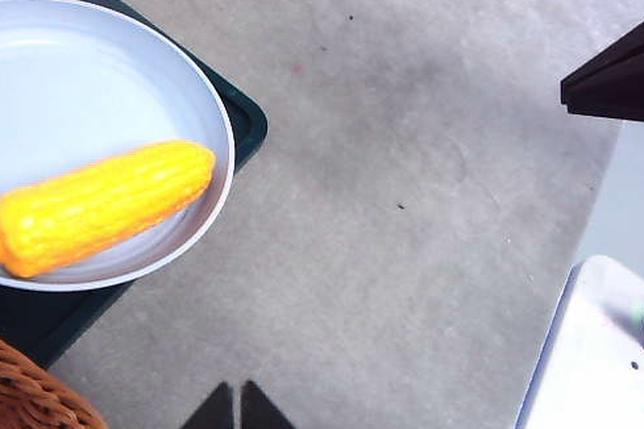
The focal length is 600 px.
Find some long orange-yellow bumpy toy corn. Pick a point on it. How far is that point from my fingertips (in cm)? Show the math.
Where the fingertips would meet: pixel (242, 398), depth: about 12.3 cm
Long orange-yellow bumpy toy corn: pixel (41, 227), depth: about 29.9 cm
Ahead = object depth - fingertip depth = 29.9 - 12.3 = 17.6 cm
Right of the fingertips: about -9.9 cm
Down from the fingertips: about -4.4 cm
Straight-line distance = sqrt(ahead^2 + right^2 + down^2) = sqrt(17.6^2 + (-9.9)^2 + (-4.4)^2) = 20.7 cm
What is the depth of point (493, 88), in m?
0.533
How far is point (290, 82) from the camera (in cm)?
46.5
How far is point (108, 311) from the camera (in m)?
0.334
